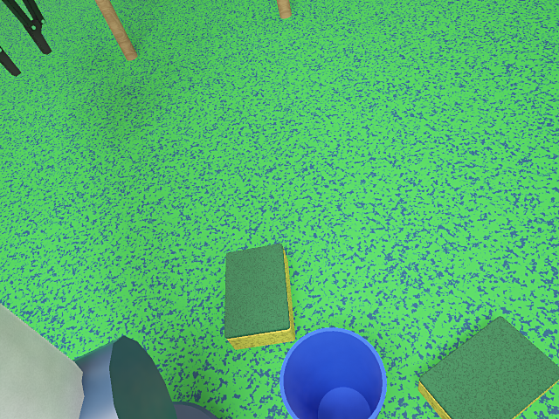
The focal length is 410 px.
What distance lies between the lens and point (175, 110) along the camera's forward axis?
2.636 ft

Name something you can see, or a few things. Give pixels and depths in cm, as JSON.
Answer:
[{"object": "sponge", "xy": [258, 298], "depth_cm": 46.0}]

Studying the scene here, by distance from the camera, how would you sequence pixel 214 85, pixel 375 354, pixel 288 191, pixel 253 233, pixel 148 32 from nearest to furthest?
pixel 375 354
pixel 253 233
pixel 288 191
pixel 214 85
pixel 148 32

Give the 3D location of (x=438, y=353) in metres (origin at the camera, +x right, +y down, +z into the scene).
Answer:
(0.163, 0.147, 0.420)

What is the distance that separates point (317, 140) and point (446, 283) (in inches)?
12.07

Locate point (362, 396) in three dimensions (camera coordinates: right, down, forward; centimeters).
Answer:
(8.1, 18.5, 40.6)

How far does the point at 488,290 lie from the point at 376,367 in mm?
200

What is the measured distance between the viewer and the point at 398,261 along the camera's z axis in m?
0.50

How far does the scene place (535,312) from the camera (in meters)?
0.43

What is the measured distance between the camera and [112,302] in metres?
0.55

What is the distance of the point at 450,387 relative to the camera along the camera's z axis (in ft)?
1.21

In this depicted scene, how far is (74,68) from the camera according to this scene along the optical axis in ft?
3.33

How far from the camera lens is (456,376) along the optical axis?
372 mm

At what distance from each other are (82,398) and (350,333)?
0.651 feet

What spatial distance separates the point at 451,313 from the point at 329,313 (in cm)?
13.1

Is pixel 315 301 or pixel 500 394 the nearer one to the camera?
pixel 500 394

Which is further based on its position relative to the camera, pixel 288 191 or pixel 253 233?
pixel 288 191

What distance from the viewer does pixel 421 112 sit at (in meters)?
0.66
